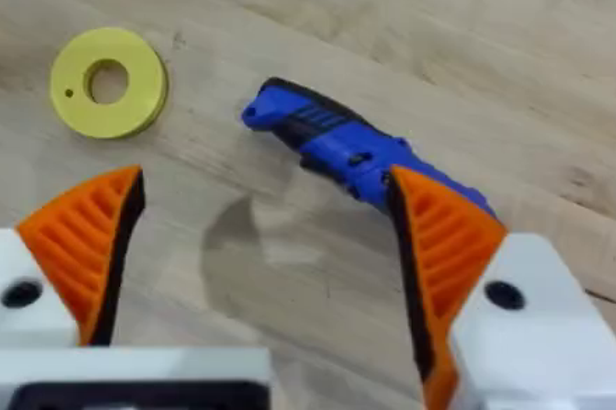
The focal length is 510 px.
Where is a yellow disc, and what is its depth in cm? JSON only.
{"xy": [121, 118], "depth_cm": 39.6}
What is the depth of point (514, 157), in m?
0.395
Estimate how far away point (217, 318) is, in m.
0.389
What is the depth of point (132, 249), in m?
0.398
